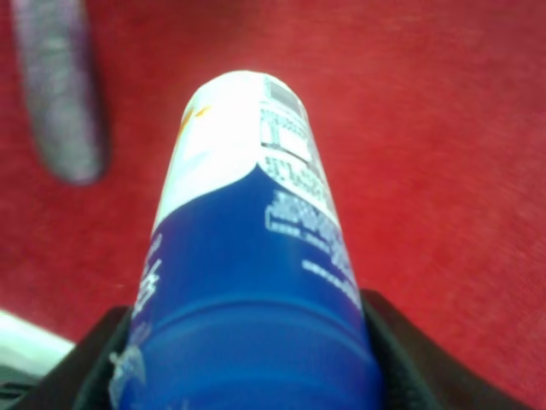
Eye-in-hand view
depth of point (524, 14)
=> The depth of point (524, 14) is 302 mm.
camera to point (92, 146) distance pls
=> The scene depth at point (92, 146) is 324 mm.
Tell me how far into the scene point (93, 108) sits, measured from the camera.
=> The z-distance from the camera to point (93, 108) is 324 mm.
I'd like the distance from the camera to point (417, 289).
=> As far as I can tell, point (417, 289) is 357 mm from the camera.
depth of point (472, 368)
=> The depth of point (472, 368) is 368 mm.
